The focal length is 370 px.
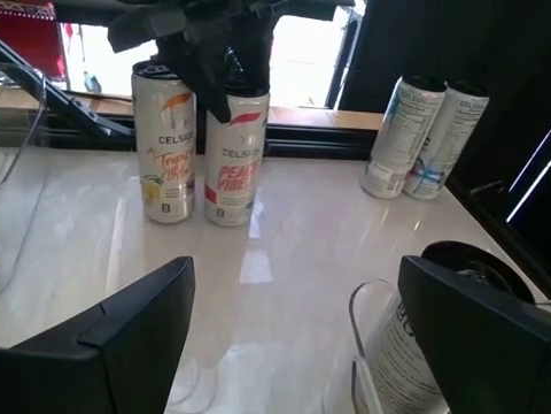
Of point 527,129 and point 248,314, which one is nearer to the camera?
point 248,314

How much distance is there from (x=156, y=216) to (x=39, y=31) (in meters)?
1.829

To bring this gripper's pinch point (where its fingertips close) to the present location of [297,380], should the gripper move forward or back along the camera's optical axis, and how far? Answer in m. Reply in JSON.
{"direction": "forward", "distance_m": 0.187}

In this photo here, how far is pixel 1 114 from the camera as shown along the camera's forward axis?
45.9cm

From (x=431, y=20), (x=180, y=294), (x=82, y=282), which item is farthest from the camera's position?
(x=431, y=20)

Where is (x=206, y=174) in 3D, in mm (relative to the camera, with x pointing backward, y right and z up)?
(-383, -72, 34)

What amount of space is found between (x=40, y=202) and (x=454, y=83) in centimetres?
49.5

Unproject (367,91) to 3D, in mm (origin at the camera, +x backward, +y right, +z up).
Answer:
(-804, 200, 249)

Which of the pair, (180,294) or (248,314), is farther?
(248,314)

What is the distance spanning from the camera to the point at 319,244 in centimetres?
42.3

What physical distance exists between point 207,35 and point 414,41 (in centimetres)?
61.0

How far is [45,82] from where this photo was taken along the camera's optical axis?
0.423 m

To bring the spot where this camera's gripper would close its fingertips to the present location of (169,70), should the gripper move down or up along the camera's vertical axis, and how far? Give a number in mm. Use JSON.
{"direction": "up", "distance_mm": 125}

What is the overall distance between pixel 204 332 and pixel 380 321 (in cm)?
16.2

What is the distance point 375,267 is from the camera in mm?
412

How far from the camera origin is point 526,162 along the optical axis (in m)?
0.963

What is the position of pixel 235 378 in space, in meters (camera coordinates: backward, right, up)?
(-0.287, -0.031, -0.134)

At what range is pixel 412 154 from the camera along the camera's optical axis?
46.8 cm

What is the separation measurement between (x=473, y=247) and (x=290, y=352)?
178mm

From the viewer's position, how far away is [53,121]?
1.513 feet

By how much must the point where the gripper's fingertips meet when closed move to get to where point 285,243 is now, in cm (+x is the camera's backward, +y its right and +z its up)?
(-30.5, 0.3, -2.2)

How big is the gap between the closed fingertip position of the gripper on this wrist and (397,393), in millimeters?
134

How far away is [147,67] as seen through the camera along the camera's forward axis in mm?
309

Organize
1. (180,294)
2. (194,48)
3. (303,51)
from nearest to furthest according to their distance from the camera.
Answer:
(180,294) → (194,48) → (303,51)

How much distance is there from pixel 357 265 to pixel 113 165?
323 mm

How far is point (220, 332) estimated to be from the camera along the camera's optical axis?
1.031ft

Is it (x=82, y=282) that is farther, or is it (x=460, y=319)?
(x=82, y=282)
